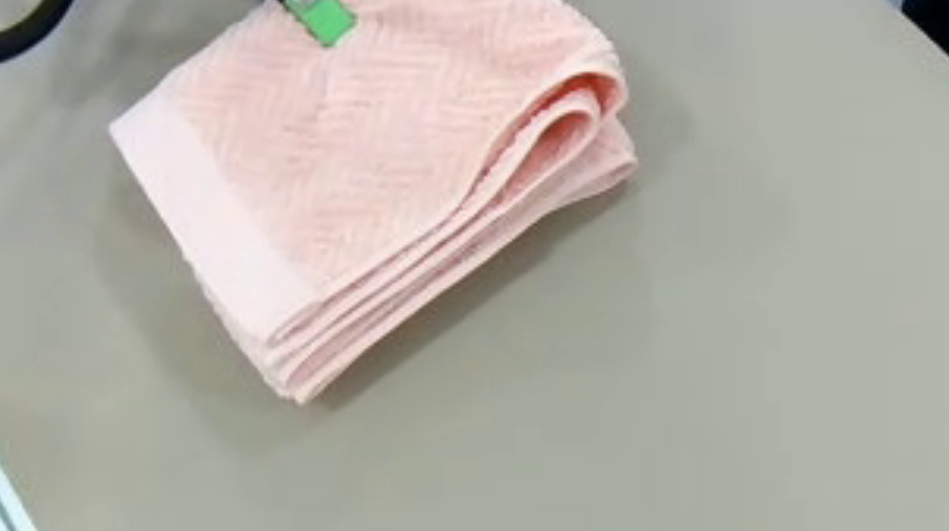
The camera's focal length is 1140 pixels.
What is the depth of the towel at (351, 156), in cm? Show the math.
Physical size ≈ 24.2 cm
Edges: (192, 267), (566, 7)
Size in pixels = √((566 − 192)² + (267 − 7)²) = 455 px
Distance = focal length × physical size / size in pixels = 1140 × 24.2 / 455 = 60.6 cm
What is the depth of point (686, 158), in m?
0.648
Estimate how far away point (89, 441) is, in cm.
60.9
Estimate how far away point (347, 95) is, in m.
0.606
